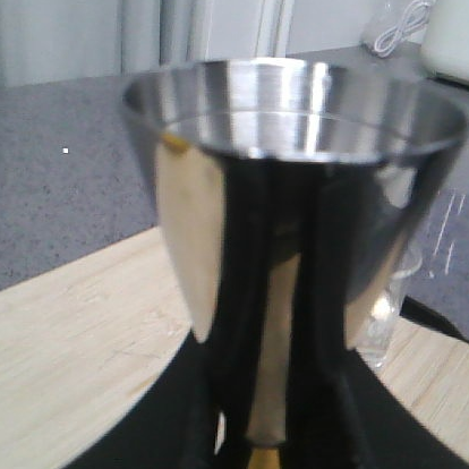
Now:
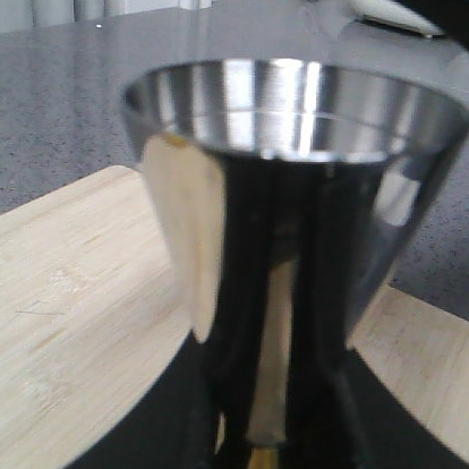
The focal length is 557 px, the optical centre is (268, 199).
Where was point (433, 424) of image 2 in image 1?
out of view
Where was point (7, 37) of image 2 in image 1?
[97, 81]
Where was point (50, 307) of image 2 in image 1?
[146, 349]
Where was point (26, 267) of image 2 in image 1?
[122, 306]
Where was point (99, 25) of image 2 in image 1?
hidden
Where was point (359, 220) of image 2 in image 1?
on the gripper
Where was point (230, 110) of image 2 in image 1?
moved
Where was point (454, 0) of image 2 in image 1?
moved
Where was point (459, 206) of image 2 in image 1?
out of view
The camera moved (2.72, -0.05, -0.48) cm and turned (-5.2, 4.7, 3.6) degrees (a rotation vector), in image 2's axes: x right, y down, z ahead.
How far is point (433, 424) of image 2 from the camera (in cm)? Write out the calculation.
In image 1: out of view, so can't triangulate
Depth ≈ 22.4 cm
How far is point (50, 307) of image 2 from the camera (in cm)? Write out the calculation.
In image 1: (146, 349)
Lens distortion: small
Without the rotation = (146, 349) rotated by (5.2, -4.7, -3.6) degrees = (108, 307)
Parallax in x = 108 - 50 = 58 px
Pixels from centre = 108 - 268 = -160 px
Depth = (focal length * move right - pixels from centre * move ahead) / parallax = (557 * 2.72 - (-160) * (-0.48)) / 58 = (1515.04 - 76.8) / 58 = 1438.24 / 58 = 24.8 cm
